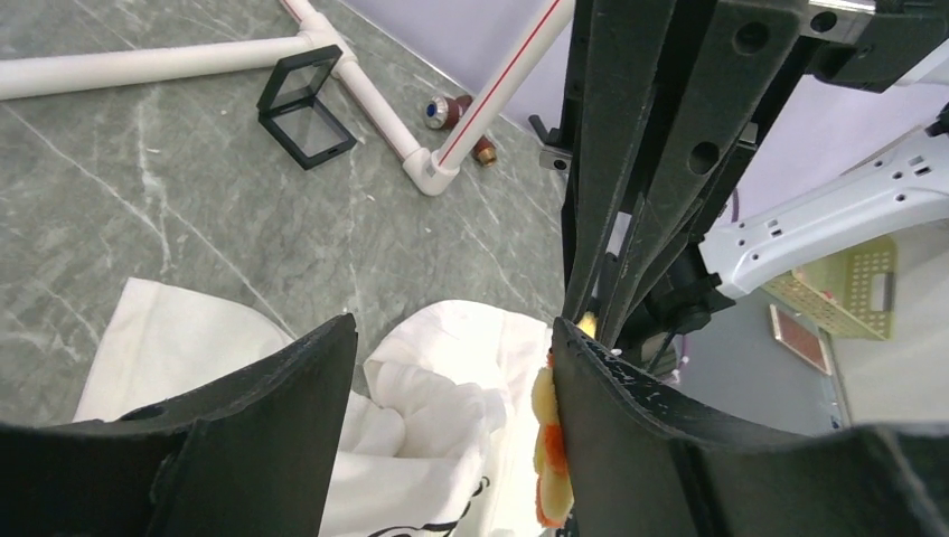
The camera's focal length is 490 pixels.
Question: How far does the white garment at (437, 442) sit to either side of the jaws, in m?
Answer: 0.018m left

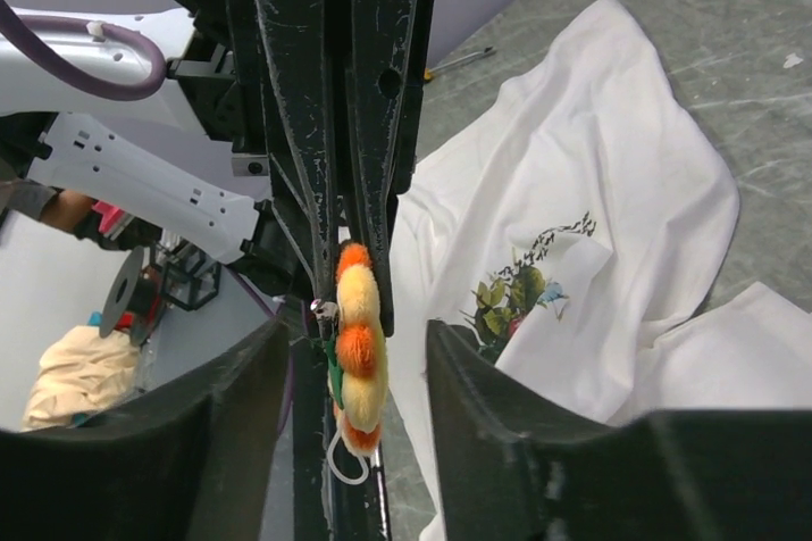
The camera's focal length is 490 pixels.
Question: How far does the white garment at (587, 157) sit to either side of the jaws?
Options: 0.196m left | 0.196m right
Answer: 0.196m right

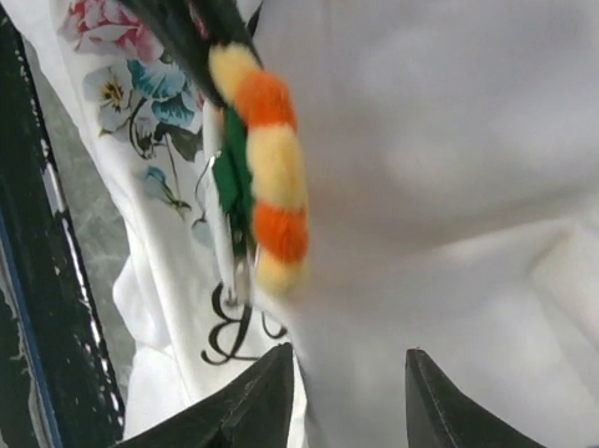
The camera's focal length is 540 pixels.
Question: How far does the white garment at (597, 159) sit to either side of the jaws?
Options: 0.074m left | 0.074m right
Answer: 0.074m right

